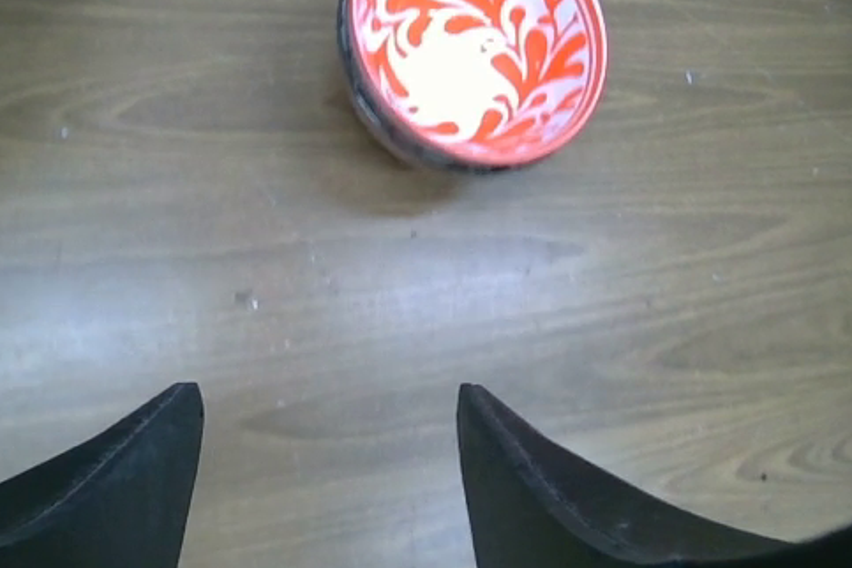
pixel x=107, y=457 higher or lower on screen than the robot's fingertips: Lower
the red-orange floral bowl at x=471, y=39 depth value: 32 centimetres
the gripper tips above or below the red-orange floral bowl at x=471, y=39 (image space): Below
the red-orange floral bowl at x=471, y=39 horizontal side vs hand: Right
